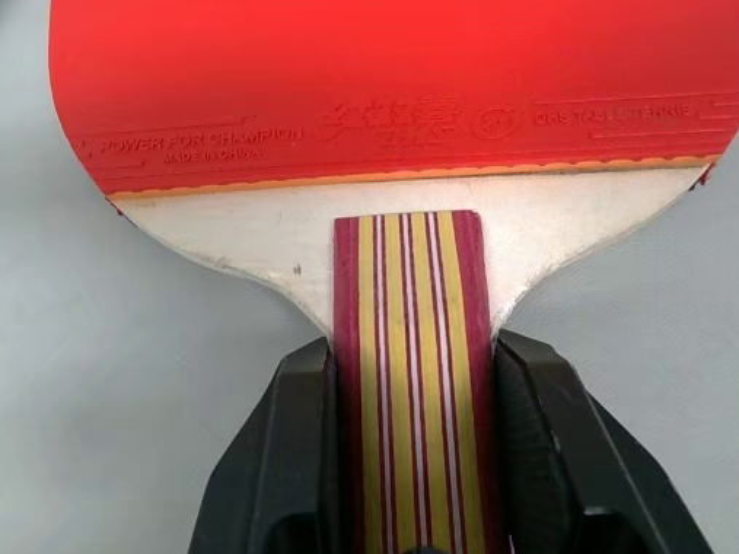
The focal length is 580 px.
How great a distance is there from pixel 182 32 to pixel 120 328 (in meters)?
0.061

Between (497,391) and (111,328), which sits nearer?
(497,391)

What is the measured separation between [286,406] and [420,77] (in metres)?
0.066

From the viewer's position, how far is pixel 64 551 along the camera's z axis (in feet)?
0.337

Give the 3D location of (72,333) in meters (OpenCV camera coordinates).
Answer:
(-0.064, 0.012, 0.120)

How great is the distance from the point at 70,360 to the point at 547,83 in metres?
0.109

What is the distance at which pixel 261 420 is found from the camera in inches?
2.67

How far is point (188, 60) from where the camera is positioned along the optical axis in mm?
110

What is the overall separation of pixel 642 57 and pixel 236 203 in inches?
3.04

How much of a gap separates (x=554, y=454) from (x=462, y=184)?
0.052 metres

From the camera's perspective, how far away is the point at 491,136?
4.06 inches

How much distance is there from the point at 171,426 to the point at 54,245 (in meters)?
0.051

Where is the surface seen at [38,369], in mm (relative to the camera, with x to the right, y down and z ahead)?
(-69, 19, 117)

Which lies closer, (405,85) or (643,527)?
(643,527)

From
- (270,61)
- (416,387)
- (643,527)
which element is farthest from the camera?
(270,61)

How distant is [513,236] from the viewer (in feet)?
0.319

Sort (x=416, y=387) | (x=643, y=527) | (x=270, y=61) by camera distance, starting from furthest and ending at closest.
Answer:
(x=270, y=61) > (x=416, y=387) > (x=643, y=527)

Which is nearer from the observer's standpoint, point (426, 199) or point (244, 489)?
point (244, 489)

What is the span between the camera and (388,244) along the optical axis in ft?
0.310

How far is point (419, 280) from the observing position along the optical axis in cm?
9.0

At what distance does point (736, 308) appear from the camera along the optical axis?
118 millimetres

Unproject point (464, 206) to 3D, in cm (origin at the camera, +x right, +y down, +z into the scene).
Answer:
(1.6, -1.2, 9.9)

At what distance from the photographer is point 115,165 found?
0.349ft
